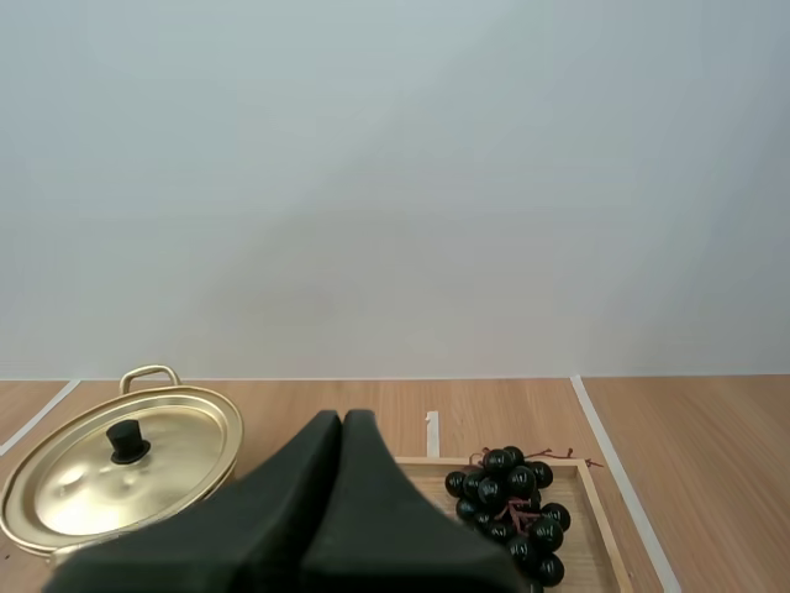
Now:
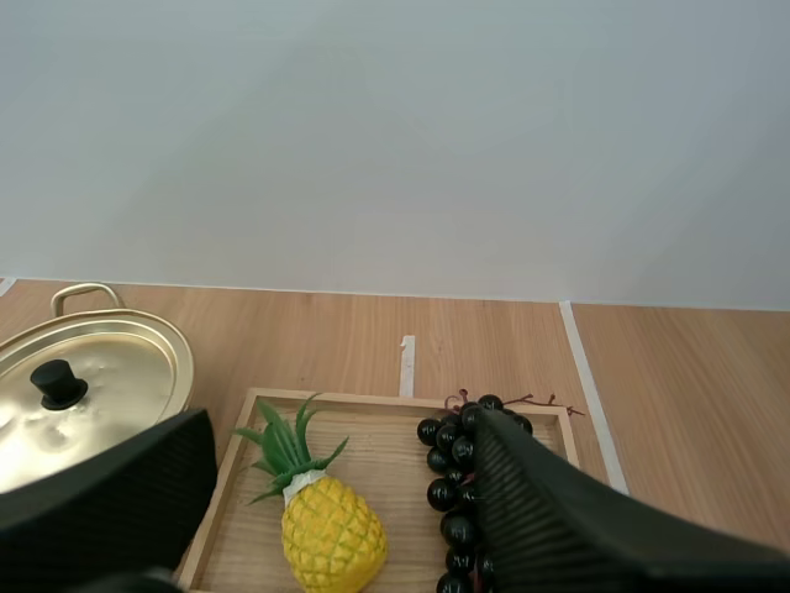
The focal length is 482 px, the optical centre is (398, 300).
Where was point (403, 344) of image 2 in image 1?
[427, 418]
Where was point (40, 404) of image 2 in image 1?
[109, 460]
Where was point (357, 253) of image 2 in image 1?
[382, 340]
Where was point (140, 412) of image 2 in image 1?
[194, 465]
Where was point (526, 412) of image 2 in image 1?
[546, 462]
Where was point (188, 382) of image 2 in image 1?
[237, 441]
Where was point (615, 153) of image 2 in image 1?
[595, 237]
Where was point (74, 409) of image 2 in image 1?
[138, 463]
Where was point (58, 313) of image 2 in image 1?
[125, 391]
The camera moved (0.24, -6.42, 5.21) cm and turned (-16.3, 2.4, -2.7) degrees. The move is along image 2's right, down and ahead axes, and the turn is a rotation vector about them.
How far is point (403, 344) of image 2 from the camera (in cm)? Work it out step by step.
In image 1: (427, 418)
Lens distortion: small
With the camera's turn undone = (427, 418) rotated by (16.3, -2.4, 2.7) degrees = (404, 279)
Disparity in y = 279 − 344 = -65 px
Pixels from centre = 279 − 300 = -21 px
Depth = (focal length × move down − pixels from centre × move ahead) ÷ disparity = (482 × (-6.42) − (-21) × 5.21) ÷ (-65) = (-3094.44 − (-109.41)) ÷ (-65) = -2985.03 ÷ (-65) = 45.9 cm
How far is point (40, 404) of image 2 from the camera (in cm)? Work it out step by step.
In image 1: (109, 460)
Lens distortion: small
With the camera's turn undone = (109, 460) rotated by (16.3, -2.4, 2.7) degrees = (92, 306)
Disparity in y = 306 − 404 = -98 px
Pixels from centre = 306 − 300 = 6 px
Depth = (focal length × move down − pixels from centre × move ahead) ÷ disparity = (482 × (-6.42) − 6 × 5.21) ÷ (-98) = (-3094.44 − 31.26) ÷ (-98) = -3125.7 ÷ (-98) = 31.9 cm
